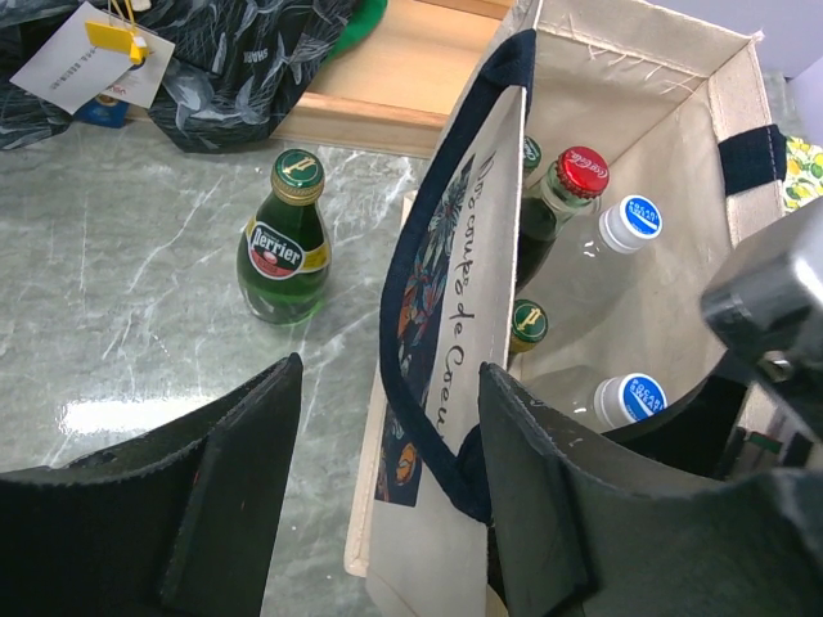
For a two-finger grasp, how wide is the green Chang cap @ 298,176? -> 2.7 cm
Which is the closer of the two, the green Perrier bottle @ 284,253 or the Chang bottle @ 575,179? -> the Chang bottle
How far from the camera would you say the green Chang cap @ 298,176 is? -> 26.4 cm
